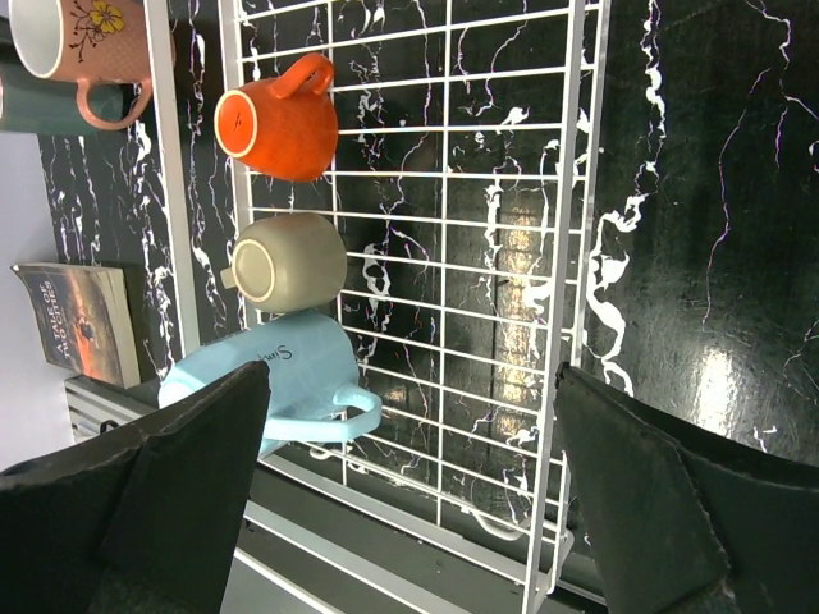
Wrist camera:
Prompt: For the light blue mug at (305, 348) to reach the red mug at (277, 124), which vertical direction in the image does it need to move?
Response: Up.

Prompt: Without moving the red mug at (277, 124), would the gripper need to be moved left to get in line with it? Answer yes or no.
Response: Yes.

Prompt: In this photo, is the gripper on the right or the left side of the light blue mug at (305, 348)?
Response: Right.

